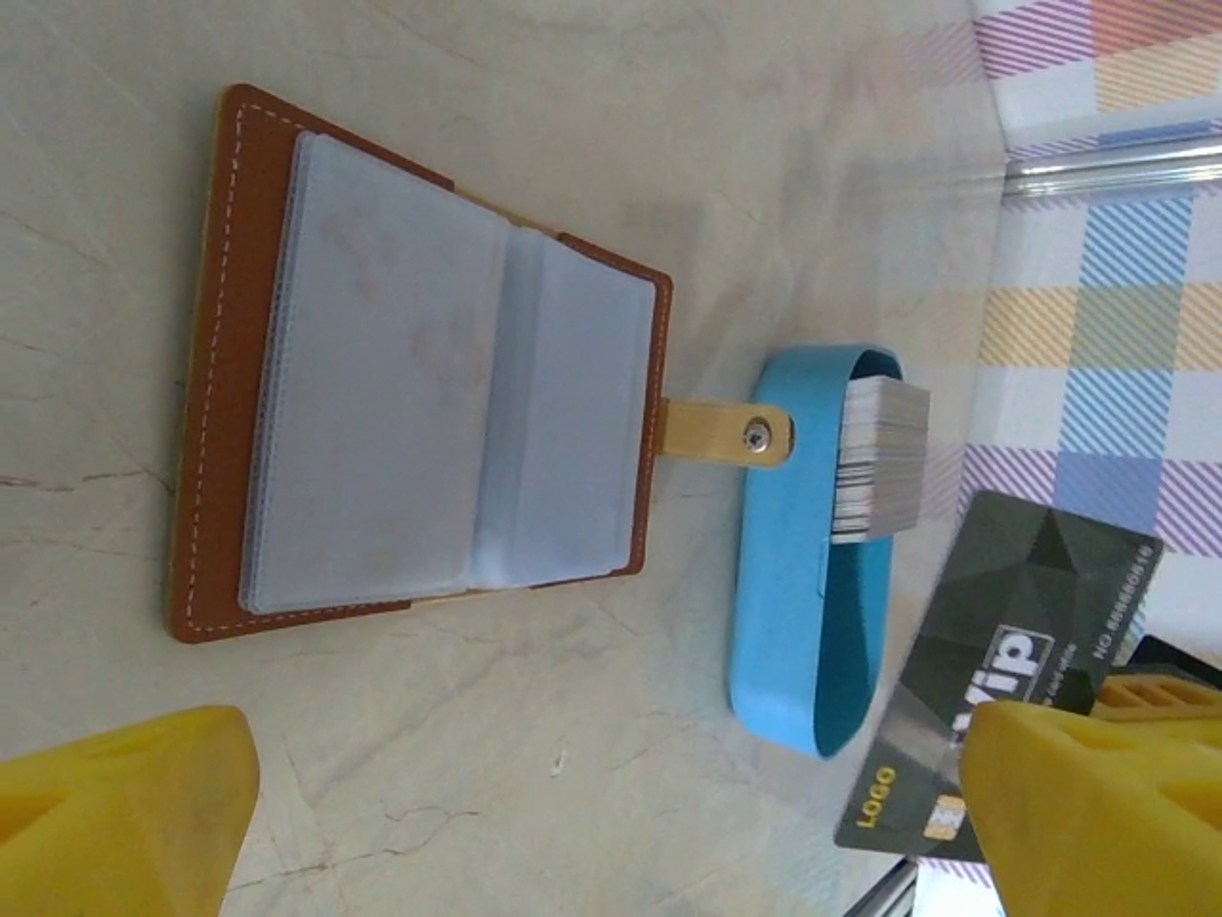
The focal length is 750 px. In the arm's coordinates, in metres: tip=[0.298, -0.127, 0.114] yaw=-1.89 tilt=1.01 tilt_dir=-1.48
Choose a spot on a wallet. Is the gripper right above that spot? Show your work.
Wallet: at (428, 447)
Going straight down, the gripper lands at: (221, 618)
Error right in the image ≈ 0.049 m
Error up in the image ≈ 0.029 m
Image right, in the arm's axes = (cos(yaw), sin(yaw)) = (cos(-1.89), sin(-1.89)) = (-0.314, -0.949)
Image up, in the arm's axes = (-sin(yaw), cos(yaw)) = (0.949, -0.314)
Move = error right × image right + error up × image up = 0.049 × (-0.314, -0.949) + 0.029 × (0.949, -0.314) = (0.012, -0.056) m
Goal = tip + move = (0.298, -0.127) + (0.012, -0.056) = (0.310, -0.183) m
Distance to move = √(0.012² + (-0.056)²) = 0.057 m
Lined up (within 0.02 m)? 0.057 ≥ 0.02, so no
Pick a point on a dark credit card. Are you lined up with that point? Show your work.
Dark credit card: at (993, 660)
Going straight down, the gripper lands at: (221, 618)
Error right in the image ≈ 0.106 m
Error up in the image ≈ -0.017 m
Image right, in the arm's axes = (cos(yaw), sin(yaw)) = (cos(-1.89), sin(-1.89)) = (-0.314, -0.949)
Image up, in the arm's axes = (-sin(yaw), cos(yaw)) = (0.949, -0.314)
Move = error right × image right + error up × image up = 0.106 × (-0.314, -0.949) + (-0.017) × (0.949, -0.314) = (-0.049, -0.095) m
Goal = tip + move = (0.298, -0.127) + (-0.049, -0.095) = (0.249, -0.222) m
Distance to move = √((-0.049)² + (-0.095)²) = 0.107 m
Lined up (within 0.02 m)? 0.107 ≥ 0.02, so no
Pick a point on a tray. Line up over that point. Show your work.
Tray: at (810, 612)
Going straight down, the gripper lands at: (221, 618)
Error right in the image ≈ 0.226 m
Error up in the image ≈ -0.052 m
Image right, in the arm's axes = (cos(yaw), sin(yaw)) = (cos(-1.89), sin(-1.89)) = (-0.314, -0.949)
Image up, in the arm's axes = (-sin(yaw), cos(yaw)) = (0.949, -0.314)
Move = error right × image right + error up × image up = 0.226 × (-0.314, -0.949) + (-0.052) × (0.949, -0.314) = (-0.120, -0.198) m
Goal = tip + move = (0.298, -0.127) + (-0.120, -0.198) = (0.178, -0.325) m
Distance to move = √((-0.120)² + (-0.198)²) = 0.232 m
Lined up before the move (within 0.02 m)? 0.232 ≥ 0.02, so no
